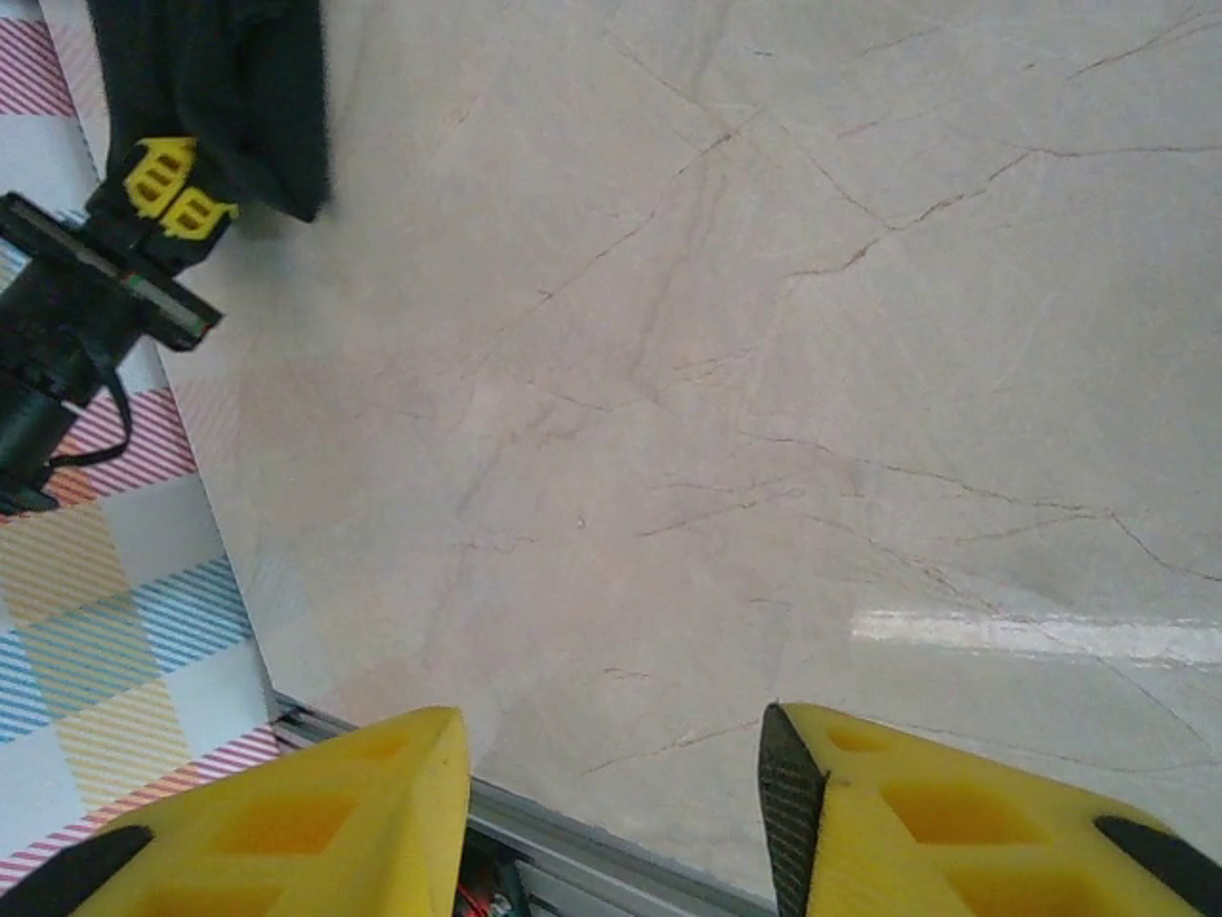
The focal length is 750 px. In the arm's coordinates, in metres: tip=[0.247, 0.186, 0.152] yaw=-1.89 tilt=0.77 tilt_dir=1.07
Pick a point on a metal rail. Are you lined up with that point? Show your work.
Metal rail: pixel (573, 851)
Going straight down, the gripper lands at: (997, 462)
Gap right in the picture ≈ -0.172 m
Gap up in the picture ≈ -0.255 m
Picture right, in the arm's axes = (cos(yaw), sin(yaw)) = (cos(-1.89), sin(-1.89)) = (-0.314, -0.949)
Picture up, in the arm's axes = (-sin(yaw), cos(yaw)) = (0.949, -0.314)
Move = gap right × picture right + gap up × picture up = -0.172 × (-0.314, -0.949) + (-0.255) × (0.949, -0.314) = (-0.188, 0.243) m
Target = tip + move = (0.247, 0.186) + (-0.188, 0.243) = (0.059, 0.429) m
Distance to move = √((-0.188)² + 0.243²) = 0.307 m
Lined up (within 0.02 m)? 0.307 ≥ 0.02, so no
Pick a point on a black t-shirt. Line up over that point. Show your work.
Black t-shirt: pixel (239, 96)
Going straight down, the gripper lands at: (997, 462)
Gap right in the picture ≈ -0.344 m
Gap up in the picture ≈ 0.116 m
Picture right, in the arm's axes = (cos(yaw), sin(yaw)) = (cos(-1.89), sin(-1.89)) = (-0.314, -0.949)
Picture up, in the arm's axes = (-sin(yaw), cos(yaw)) = (0.949, -0.314)
Move = gap right × picture right + gap up × picture up = -0.344 × (-0.314, -0.949) + 0.116 × (0.949, -0.314) = (0.218, 0.290) m
Target = tip + move = (0.247, 0.186) + (0.218, 0.290) = (0.465, 0.476) m
Distance to move = √(0.218² + 0.290²) = 0.363 m
Already lined up (within 0.02 m)? 0.363 ≥ 0.02, so no
